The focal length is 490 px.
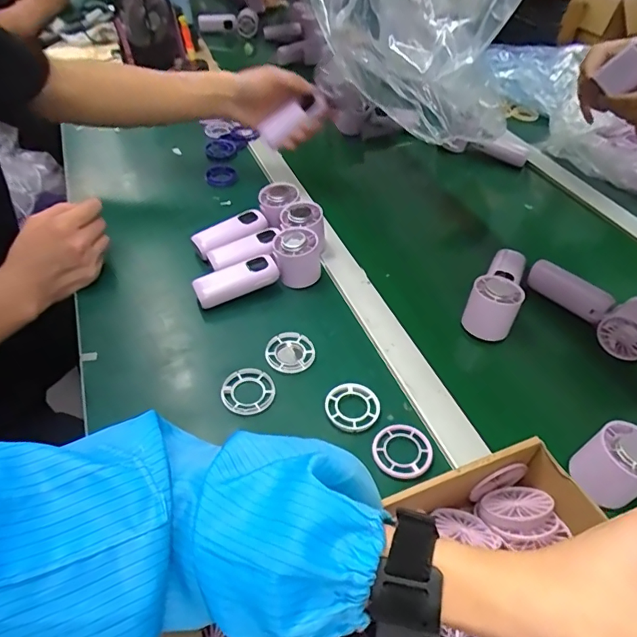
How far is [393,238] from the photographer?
1.070 meters

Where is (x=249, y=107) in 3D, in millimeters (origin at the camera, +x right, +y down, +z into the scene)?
(-103, -317, 731)

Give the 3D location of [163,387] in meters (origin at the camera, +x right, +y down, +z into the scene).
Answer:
(-0.154, 0.068, 0.486)

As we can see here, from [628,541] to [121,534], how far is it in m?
0.243

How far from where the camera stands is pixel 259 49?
4.597 feet

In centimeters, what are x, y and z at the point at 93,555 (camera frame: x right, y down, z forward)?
(-11.0, 11.6, 23.9)

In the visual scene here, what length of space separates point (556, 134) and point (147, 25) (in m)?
0.868

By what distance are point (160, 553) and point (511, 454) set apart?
25.2 centimetres

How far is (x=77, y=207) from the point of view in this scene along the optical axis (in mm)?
557

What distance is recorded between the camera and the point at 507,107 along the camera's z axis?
1014 millimetres

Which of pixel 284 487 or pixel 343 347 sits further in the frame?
pixel 343 347

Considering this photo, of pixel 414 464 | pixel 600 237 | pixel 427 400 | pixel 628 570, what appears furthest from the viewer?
pixel 600 237

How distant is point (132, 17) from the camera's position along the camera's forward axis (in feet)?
3.486

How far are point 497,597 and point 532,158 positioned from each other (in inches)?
30.78

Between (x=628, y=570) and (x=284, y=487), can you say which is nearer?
(x=628, y=570)

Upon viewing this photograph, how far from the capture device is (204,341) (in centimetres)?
54.2

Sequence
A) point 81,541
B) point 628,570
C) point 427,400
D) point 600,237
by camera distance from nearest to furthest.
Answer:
point 628,570
point 81,541
point 427,400
point 600,237

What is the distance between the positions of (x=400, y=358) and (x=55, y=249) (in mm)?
403

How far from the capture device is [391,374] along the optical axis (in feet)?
1.676

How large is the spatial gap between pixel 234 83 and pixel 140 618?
637 millimetres

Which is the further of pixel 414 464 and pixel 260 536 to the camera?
pixel 414 464

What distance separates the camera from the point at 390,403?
488 mm

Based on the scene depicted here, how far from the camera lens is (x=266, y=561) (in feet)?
0.774
